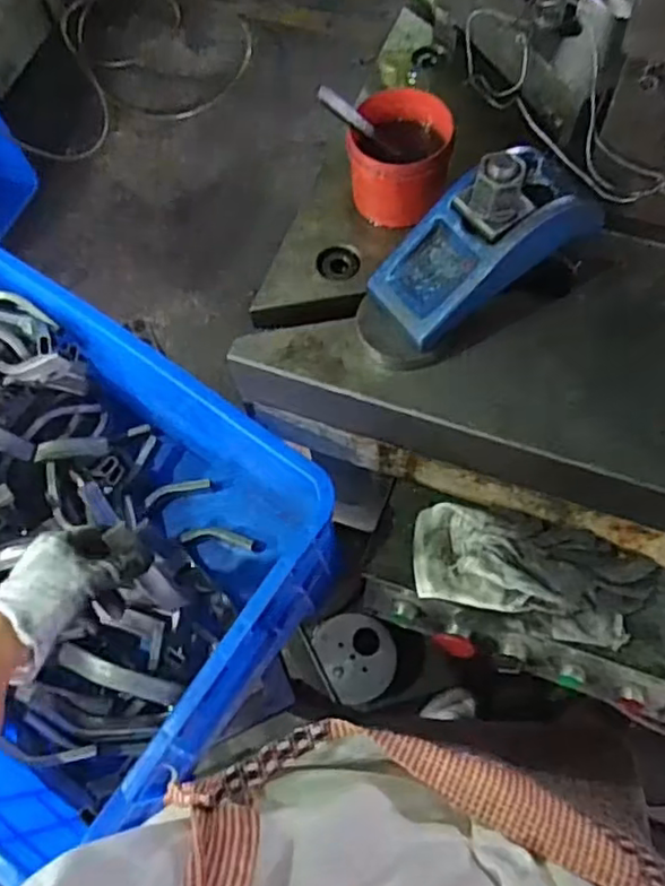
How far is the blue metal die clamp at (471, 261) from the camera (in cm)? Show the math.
Opposite edges: (381, 306), (569, 174)
Actual span ≈ 15.9 cm
Span in the image = √((569 − 381)² + (306 − 174)²) = 230 px
Focal length ≈ 710 px
Depth = focal length × actual span ÷ span in the image = 710 × 15.9 ÷ 230 = 49.1 cm
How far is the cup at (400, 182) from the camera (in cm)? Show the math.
Opposite edges: (400, 88), (400, 229)
Actual span ≈ 10.9 cm
Span in the image = 229 − 88 = 141 px
Depth = focal length × actual span ÷ span in the image = 710 × 10.9 ÷ 141 = 54.9 cm
